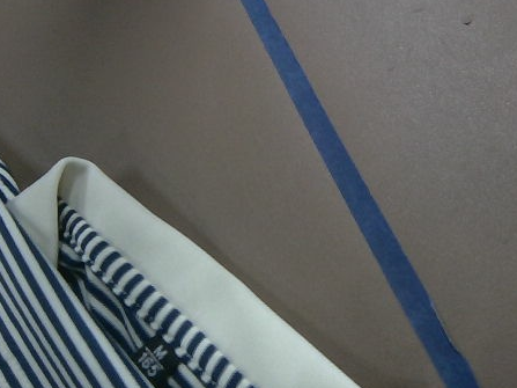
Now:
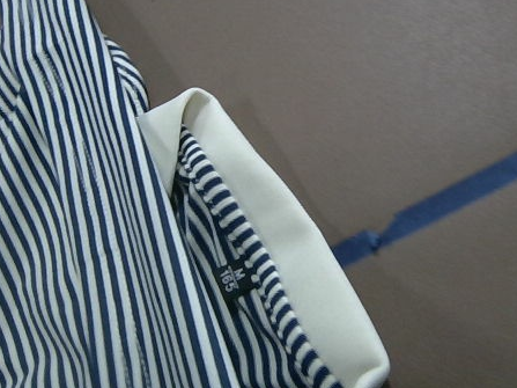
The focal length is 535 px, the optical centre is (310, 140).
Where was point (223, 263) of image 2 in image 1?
moved
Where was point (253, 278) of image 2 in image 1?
moved
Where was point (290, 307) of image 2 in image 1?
moved
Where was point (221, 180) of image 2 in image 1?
moved
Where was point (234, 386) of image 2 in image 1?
out of view
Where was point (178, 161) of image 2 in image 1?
moved
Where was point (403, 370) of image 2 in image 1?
out of view
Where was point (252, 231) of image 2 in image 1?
moved
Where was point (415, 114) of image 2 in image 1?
out of view
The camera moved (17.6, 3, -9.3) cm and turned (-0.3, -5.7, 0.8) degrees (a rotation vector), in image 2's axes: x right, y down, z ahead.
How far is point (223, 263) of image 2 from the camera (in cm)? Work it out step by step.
Match in image 1: it moved, so can't triangulate
Depth by eye ≈ 19.8 cm
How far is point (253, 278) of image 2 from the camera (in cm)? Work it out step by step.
Match in image 1: it moved, so can't triangulate
Depth by eye ≈ 19.0 cm
